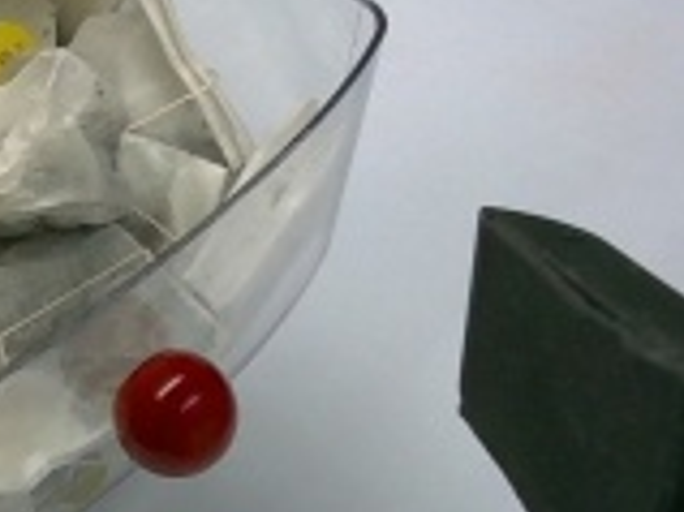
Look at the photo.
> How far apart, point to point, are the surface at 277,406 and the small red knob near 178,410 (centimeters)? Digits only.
15.3
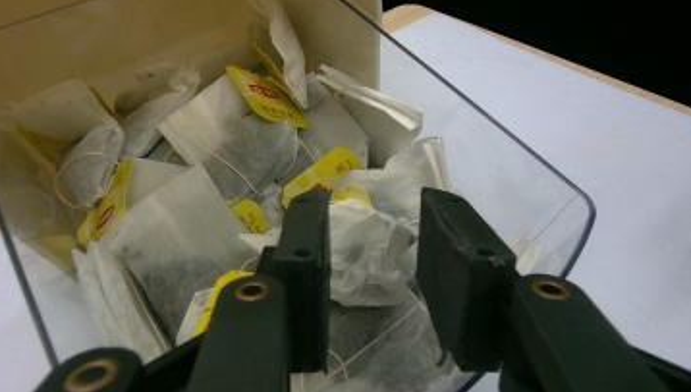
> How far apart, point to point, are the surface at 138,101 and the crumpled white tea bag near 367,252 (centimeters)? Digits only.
11.0
